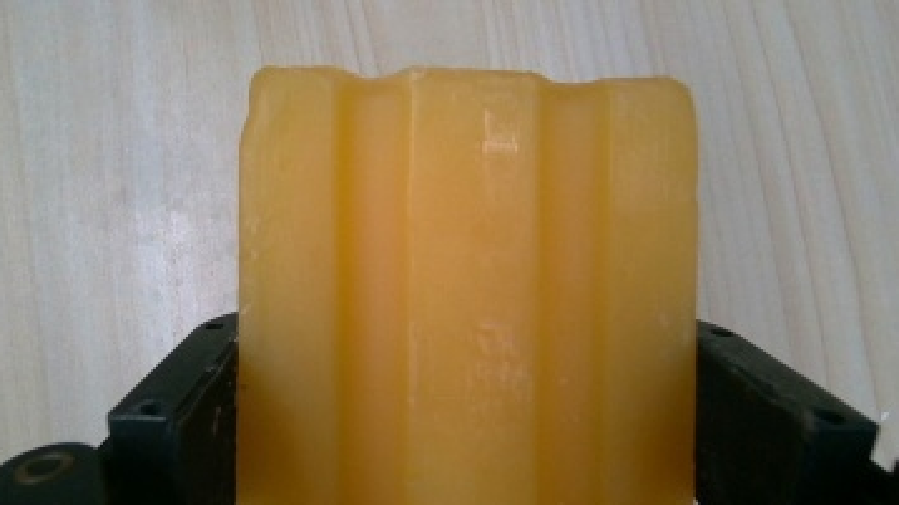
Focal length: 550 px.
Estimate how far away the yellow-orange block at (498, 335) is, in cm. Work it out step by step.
Actual span ≈ 6.6 cm
Opposite edges: (239, 335), (694, 335)
Apparent span = 694 - 239 = 455 px
Distance from the camera = focal length · actual span / apparent span = 550 · 6.6 / 455 = 8.0 cm
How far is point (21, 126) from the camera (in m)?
0.180
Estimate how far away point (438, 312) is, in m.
0.076
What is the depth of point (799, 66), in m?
0.184
